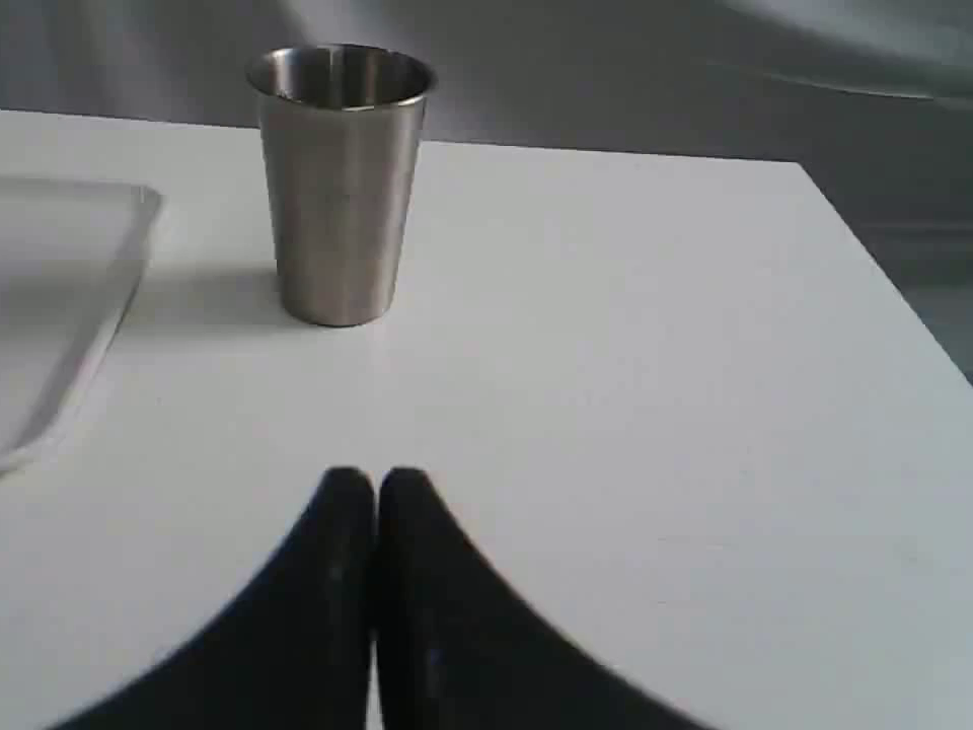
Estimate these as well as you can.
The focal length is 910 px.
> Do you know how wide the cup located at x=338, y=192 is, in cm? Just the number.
7.0
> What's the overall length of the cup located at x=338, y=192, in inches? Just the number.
5.4
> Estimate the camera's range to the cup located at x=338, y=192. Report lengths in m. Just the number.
0.411
